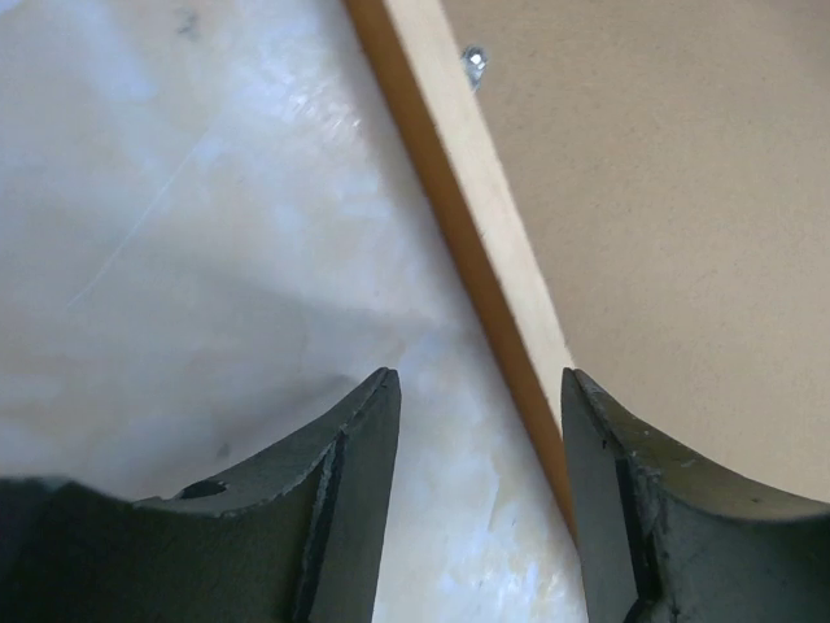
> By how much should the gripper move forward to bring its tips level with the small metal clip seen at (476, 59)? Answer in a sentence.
I'd say 7.7 centimeters.
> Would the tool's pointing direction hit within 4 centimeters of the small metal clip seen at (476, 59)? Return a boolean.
False
